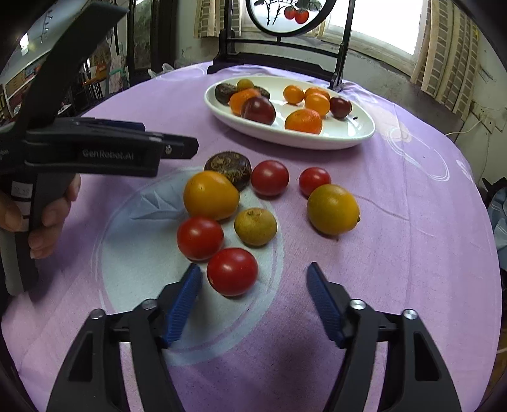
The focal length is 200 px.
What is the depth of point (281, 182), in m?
0.153
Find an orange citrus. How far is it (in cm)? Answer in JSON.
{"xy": [307, 120], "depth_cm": 18.6}
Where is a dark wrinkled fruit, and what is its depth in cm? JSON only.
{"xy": [224, 90], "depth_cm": 24.3}
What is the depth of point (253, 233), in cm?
12.6
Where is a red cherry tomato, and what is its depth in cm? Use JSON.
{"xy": [233, 269], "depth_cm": 10.4}
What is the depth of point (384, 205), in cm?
17.2
